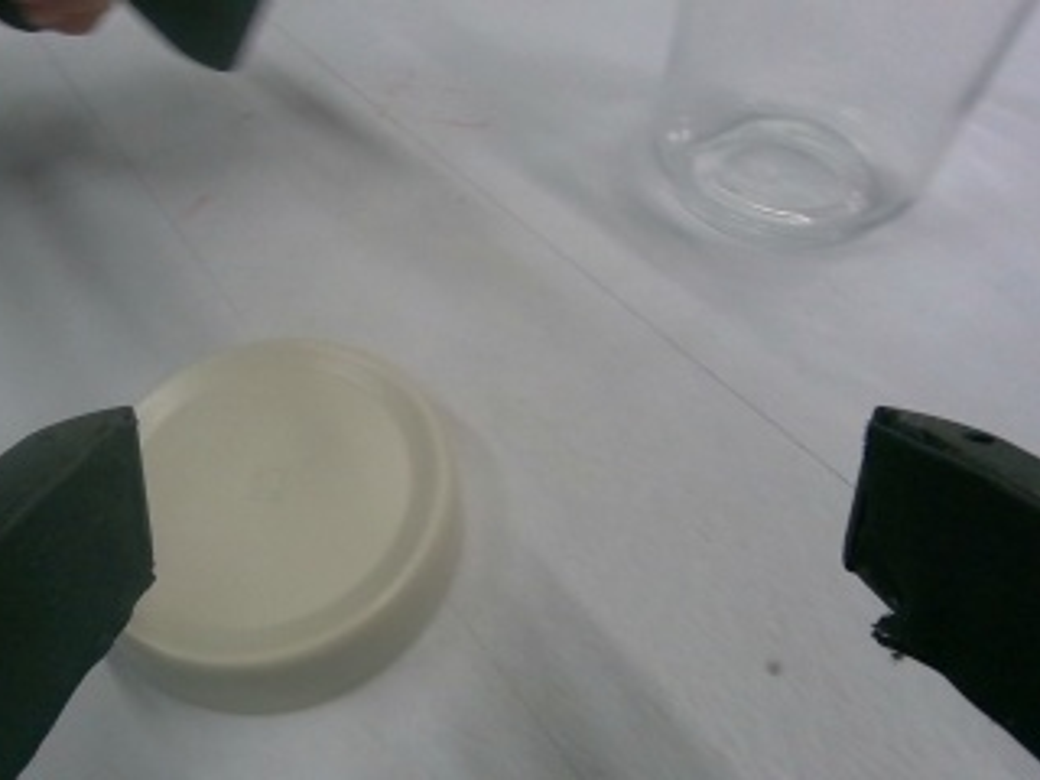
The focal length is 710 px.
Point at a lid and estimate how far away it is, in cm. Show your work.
Position in the image: (287, 521)
Edges: (288, 709), (304, 342)
Span in pixels = √((304 - 288)² + (709 - 342)²) = 367 px
Actual span ≈ 8.2 cm
Depth = focal length · actual span / span in pixels = 710 · 8.2 / 367 = 15.9 cm
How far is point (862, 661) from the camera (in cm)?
14.0
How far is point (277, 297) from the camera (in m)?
0.213
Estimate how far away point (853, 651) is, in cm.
14.1
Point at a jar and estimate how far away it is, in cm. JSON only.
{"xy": [801, 131], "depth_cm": 25.1}
